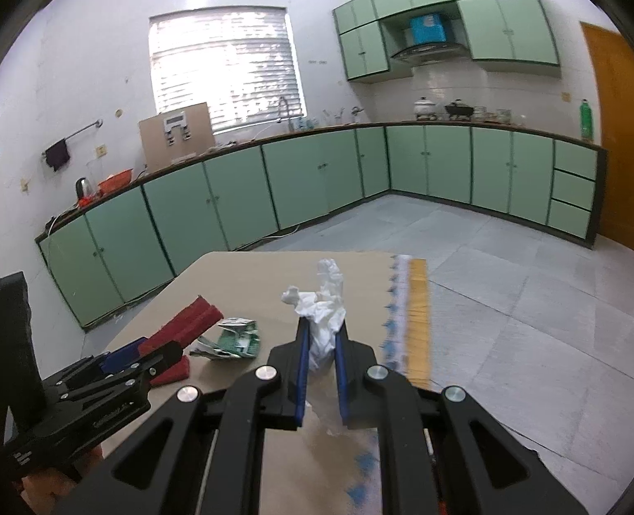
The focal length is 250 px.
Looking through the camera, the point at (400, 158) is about 89.9 inches away.
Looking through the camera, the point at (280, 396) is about 2.8 inches away.
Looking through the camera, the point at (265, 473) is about 6.9 inches away.
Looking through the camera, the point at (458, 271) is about 47.4 inches away.
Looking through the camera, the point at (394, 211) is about 82.9 inches away.
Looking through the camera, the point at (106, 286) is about 49.7 inches away.
